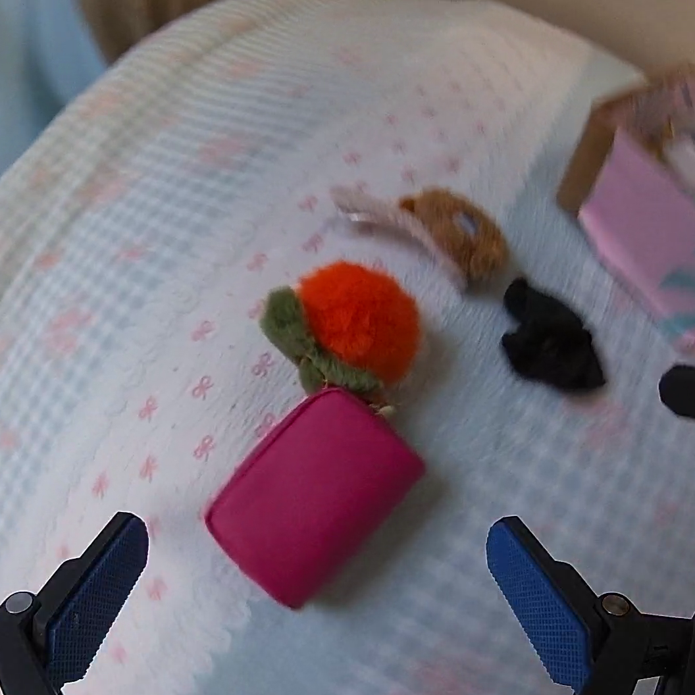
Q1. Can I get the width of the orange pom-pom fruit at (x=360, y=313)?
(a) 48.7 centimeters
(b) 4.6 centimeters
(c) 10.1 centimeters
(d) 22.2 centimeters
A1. (b)

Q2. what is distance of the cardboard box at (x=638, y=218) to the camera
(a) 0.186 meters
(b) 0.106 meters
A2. (a)

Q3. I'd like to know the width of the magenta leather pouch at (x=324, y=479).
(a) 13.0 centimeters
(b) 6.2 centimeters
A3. (b)

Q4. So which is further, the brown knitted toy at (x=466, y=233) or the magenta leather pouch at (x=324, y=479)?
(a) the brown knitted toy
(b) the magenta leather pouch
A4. (a)

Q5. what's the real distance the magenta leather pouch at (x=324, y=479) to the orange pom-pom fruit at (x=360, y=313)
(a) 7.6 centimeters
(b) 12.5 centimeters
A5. (a)

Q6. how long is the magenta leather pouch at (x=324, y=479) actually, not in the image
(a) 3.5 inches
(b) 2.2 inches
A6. (a)

